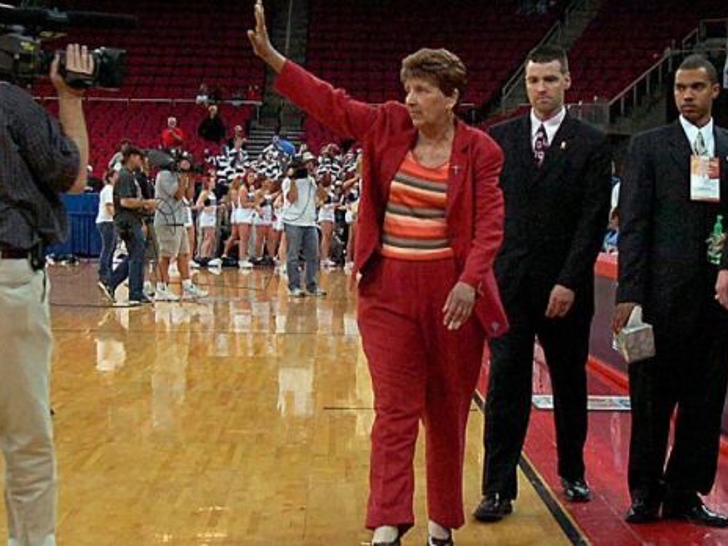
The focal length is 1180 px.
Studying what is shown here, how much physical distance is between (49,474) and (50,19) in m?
1.21

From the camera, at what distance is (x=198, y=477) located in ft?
15.5

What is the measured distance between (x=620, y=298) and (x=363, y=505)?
1.21m

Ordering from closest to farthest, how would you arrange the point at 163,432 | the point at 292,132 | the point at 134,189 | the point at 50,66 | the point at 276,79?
1. the point at 50,66
2. the point at 276,79
3. the point at 163,432
4. the point at 134,189
5. the point at 292,132

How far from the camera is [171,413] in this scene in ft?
20.1

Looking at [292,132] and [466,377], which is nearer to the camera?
[466,377]

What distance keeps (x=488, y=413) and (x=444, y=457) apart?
58 cm

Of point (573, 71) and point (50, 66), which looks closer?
point (50, 66)

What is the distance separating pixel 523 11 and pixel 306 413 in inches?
921

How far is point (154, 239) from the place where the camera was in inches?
486

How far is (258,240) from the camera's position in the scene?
18767mm

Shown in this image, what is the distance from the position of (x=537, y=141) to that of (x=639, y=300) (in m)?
0.70

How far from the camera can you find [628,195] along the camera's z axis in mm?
4245

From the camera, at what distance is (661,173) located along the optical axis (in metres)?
4.18

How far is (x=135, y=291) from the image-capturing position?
11884 mm

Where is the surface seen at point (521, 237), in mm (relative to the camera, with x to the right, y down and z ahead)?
(582, -130, 4371)

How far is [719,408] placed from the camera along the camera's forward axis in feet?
13.7

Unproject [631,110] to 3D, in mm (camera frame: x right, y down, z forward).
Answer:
(4728, -2870, 20934)

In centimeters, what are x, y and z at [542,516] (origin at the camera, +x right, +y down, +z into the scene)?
(64, 88, 428)

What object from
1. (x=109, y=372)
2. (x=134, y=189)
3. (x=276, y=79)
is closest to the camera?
(x=276, y=79)

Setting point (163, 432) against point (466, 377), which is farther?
point (163, 432)

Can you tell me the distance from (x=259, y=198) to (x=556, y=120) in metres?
13.7

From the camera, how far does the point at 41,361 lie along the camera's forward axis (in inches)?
123
